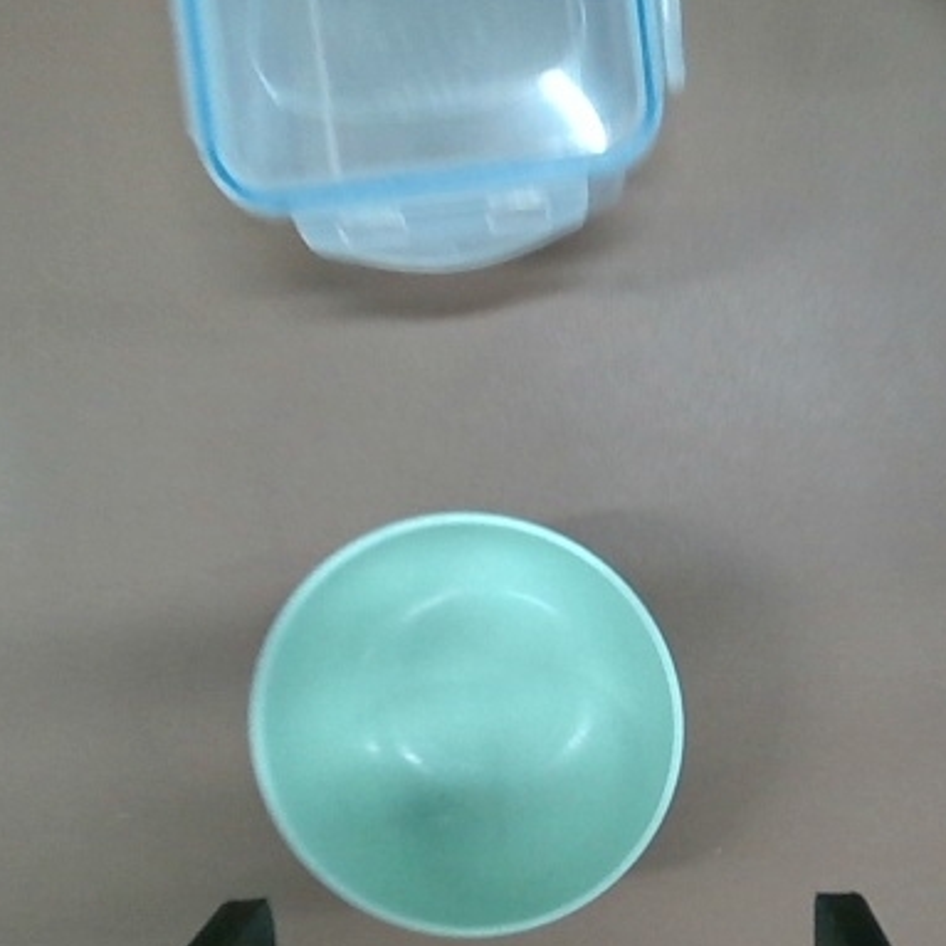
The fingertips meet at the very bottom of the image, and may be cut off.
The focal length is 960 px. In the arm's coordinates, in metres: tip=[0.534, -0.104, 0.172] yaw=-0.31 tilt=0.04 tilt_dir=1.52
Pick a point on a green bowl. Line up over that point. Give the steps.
Green bowl: at (468, 715)
Going straight down, the gripper lands at: (579, 700)
Error right in the picture ≈ -0.040 m
Error up in the picture ≈ -0.006 m
Picture right, in the arm's axes = (cos(yaw), sin(yaw)) = (cos(-0.31), sin(-0.31)) = (0.952, -0.305)
Picture up, in the arm's axes = (-sin(yaw), cos(yaw)) = (0.305, 0.952)
Move = error right × picture right + error up × picture up = -0.040 × (0.952, -0.305) + (-0.006) × (0.305, 0.952) = (-0.040, 0.006) m
New position = tip + move = (0.534, -0.104) + (-0.040, 0.006) = (0.494, -0.098) m
Length of the move = √((-0.040)² + 0.006²) = 0.040 m
Lined up already (within 0.02 m)? 0.040 ≥ 0.02, so no
